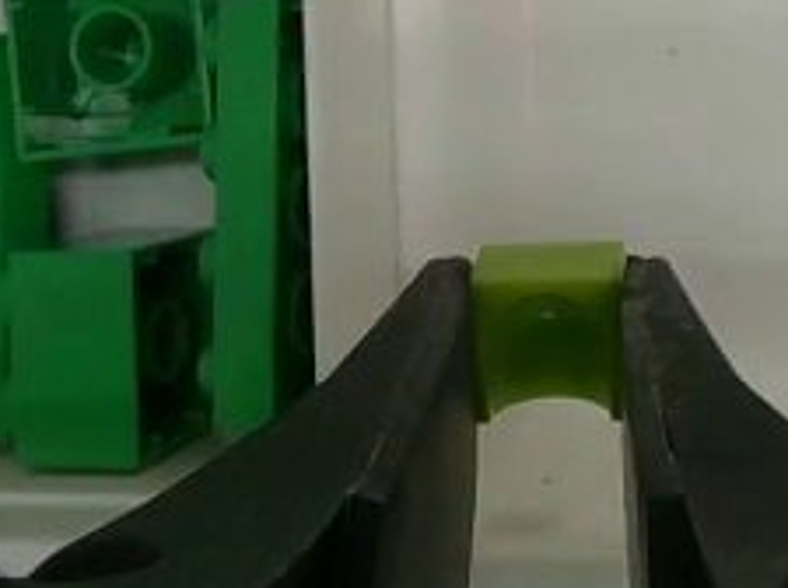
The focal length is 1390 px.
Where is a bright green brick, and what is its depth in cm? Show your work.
Position in the image: (544, 295)
Opposite edges: (549, 246), (549, 397)
Size in pixels = 397 - 246 = 151 px
True size ≈ 1.6 cm
Distance = focal length · true size / size in pixels = 1390 · 1.6 / 151 = 14.7 cm
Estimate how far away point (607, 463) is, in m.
0.219
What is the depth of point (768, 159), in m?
0.219
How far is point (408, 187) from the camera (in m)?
0.224
